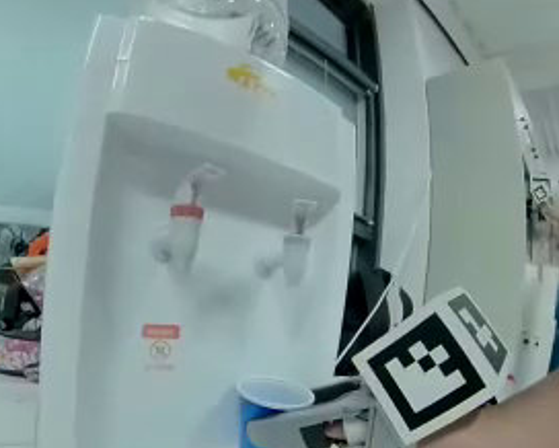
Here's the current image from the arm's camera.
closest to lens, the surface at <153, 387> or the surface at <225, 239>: the surface at <153, 387>
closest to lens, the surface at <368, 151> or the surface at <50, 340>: the surface at <50, 340>
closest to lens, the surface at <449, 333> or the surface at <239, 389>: the surface at <449, 333>
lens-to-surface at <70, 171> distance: 18.5 centimeters
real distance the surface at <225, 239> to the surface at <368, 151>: 157.4 centimeters
